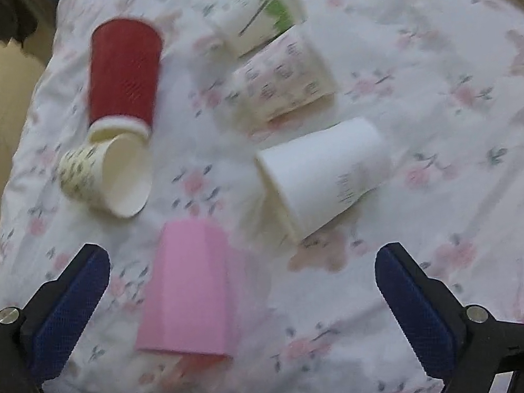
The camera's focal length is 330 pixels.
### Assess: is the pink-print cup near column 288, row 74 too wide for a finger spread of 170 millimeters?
No.

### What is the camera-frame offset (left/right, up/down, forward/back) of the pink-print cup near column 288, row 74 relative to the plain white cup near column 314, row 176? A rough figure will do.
Left 9 millimeters, up 74 millimeters and forward 48 millimeters.

